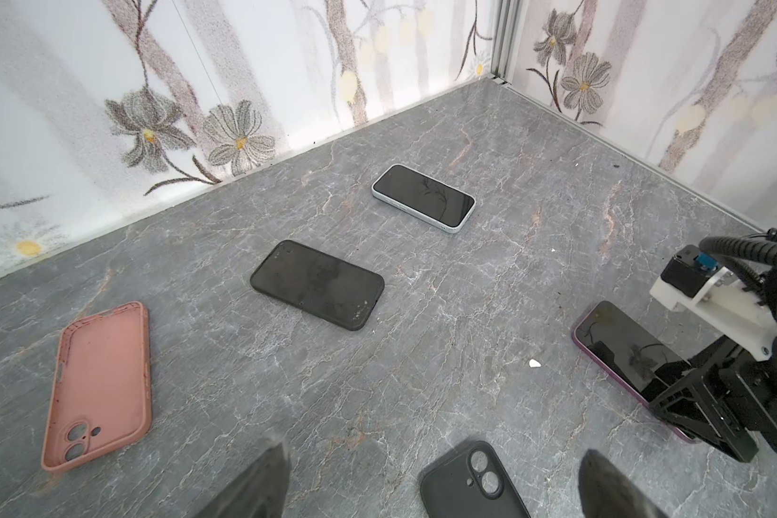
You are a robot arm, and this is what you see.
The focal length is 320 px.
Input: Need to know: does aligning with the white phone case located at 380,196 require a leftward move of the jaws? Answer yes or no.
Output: yes
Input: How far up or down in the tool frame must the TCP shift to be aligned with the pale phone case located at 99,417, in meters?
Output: down 0.15
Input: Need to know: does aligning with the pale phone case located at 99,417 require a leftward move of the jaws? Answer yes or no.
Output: yes
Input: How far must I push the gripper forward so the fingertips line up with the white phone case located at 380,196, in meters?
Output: 0.41
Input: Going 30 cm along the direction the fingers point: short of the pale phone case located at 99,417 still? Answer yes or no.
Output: no
